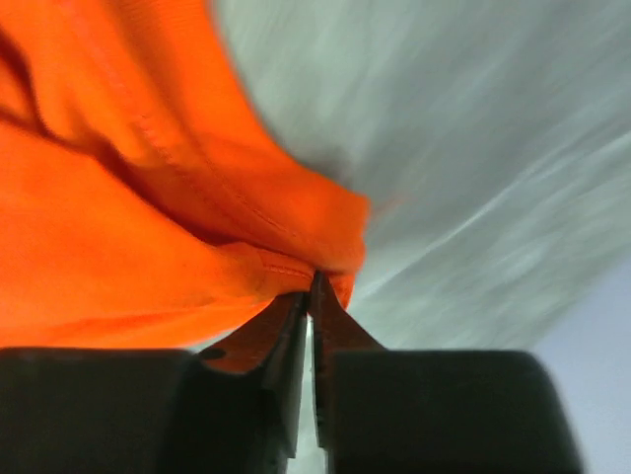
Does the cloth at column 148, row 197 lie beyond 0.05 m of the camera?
Yes.
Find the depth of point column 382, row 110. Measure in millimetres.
115 mm.
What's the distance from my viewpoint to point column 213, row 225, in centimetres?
12.7 cm.
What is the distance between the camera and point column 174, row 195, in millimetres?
118 mm.
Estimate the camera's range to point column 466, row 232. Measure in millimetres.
161 mm.
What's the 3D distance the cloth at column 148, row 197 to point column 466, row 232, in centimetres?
12.1 cm.
